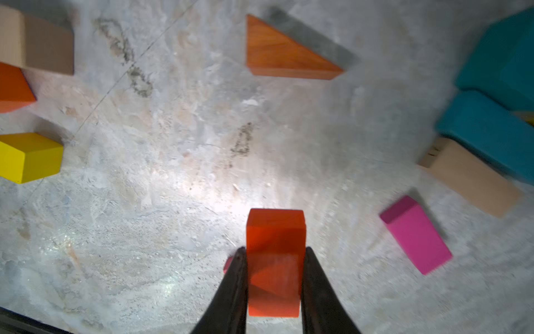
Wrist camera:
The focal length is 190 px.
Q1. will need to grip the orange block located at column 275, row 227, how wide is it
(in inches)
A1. 0.9 inches

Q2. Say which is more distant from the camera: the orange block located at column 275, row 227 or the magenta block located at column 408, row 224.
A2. the magenta block

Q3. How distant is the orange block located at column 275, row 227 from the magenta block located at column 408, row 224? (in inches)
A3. 5.4 inches

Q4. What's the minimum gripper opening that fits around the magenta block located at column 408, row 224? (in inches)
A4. 1.2 inches

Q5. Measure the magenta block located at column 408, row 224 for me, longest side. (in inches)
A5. 2.6 inches

